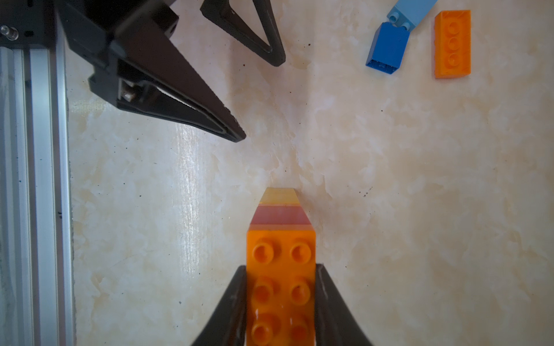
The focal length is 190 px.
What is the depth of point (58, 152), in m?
0.225
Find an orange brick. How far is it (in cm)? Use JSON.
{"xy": [453, 22], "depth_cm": 20.9}
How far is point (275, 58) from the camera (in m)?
0.169
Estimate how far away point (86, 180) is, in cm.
22.5
